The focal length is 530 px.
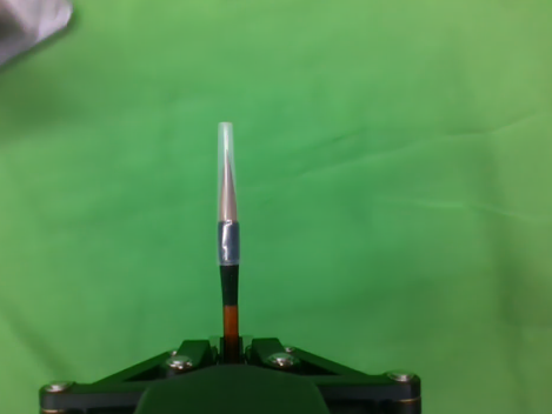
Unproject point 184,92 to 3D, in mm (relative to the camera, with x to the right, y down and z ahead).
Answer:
(-57, -72, 328)

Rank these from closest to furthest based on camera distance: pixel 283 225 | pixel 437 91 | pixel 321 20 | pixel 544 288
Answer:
pixel 321 20
pixel 437 91
pixel 283 225
pixel 544 288

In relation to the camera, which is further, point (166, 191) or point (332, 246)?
point (332, 246)

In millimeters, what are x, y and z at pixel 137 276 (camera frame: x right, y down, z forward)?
(-104, 53, 395)

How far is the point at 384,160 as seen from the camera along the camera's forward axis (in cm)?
36.4

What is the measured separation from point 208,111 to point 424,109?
0.452 feet

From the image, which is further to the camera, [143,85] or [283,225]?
[283,225]

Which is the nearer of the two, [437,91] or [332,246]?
[437,91]

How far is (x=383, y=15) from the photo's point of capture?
31.7cm

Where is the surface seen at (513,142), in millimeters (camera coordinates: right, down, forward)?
(157, -43, 365)

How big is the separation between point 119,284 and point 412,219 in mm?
222

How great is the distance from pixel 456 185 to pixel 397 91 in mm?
84

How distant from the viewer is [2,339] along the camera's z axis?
41.3 cm

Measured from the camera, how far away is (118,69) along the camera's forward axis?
0.32 metres

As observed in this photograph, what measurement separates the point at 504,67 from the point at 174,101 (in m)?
0.20

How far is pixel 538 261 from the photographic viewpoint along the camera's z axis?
1.365ft

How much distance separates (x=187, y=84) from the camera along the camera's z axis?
0.33 m

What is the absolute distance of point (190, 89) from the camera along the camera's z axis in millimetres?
328

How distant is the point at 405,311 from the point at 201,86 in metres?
0.24

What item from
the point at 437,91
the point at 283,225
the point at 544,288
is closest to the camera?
the point at 437,91

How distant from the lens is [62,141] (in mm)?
336

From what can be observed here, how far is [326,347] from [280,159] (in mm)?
177

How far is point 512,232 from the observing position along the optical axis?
401 millimetres
